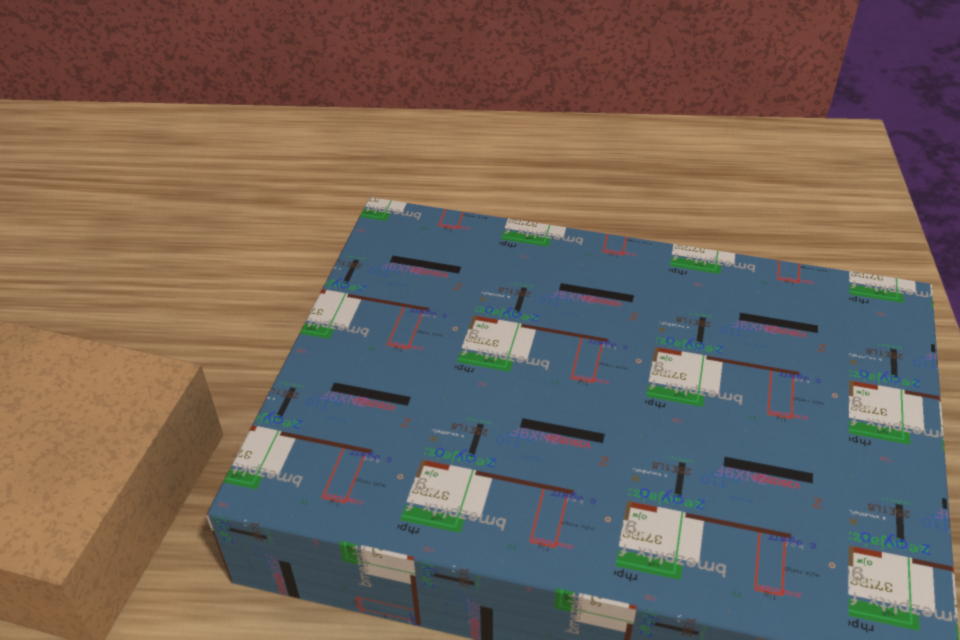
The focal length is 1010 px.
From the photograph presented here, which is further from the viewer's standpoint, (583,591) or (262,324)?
(262,324)

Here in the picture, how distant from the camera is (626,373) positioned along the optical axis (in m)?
0.328

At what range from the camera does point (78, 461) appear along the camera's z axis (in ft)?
1.011

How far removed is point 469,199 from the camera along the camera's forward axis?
0.454 meters

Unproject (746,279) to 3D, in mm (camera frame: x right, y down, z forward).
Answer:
(94, -14, 358)

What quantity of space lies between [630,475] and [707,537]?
29 mm

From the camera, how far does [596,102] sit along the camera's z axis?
0.627m

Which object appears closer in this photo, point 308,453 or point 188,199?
point 308,453

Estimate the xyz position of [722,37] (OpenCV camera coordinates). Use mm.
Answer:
(141, -164, 590)

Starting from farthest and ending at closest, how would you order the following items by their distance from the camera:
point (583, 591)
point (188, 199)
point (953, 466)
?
1. point (188, 199)
2. point (953, 466)
3. point (583, 591)

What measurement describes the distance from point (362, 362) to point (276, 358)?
0.225ft

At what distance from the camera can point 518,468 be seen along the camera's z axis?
0.303 metres

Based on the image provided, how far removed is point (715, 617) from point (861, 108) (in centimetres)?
194.0

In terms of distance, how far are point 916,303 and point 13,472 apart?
0.298 metres

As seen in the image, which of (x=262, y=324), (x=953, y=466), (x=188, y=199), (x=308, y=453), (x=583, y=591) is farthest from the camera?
(x=188, y=199)

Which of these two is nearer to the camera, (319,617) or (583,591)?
(583,591)

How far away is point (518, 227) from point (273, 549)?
0.492ft

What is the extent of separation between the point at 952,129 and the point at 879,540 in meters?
1.904

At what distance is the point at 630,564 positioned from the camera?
11.02 inches

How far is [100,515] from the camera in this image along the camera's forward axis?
29.5 centimetres

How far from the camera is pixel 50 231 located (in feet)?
1.452

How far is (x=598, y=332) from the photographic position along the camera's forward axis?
13.42 inches

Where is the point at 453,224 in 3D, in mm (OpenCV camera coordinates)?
(-10, -36, 380)
